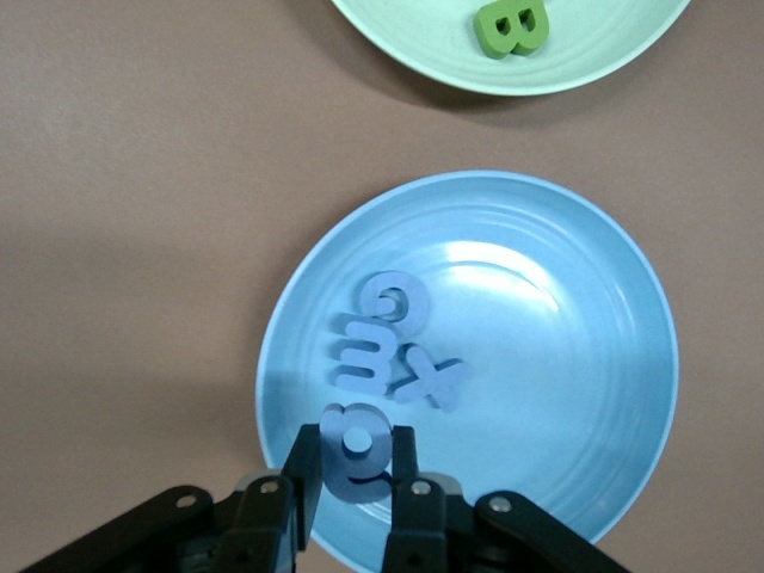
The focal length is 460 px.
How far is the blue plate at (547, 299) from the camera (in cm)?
21.2
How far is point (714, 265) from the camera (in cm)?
24.5
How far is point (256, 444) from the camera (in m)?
0.221
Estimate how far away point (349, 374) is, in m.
0.214
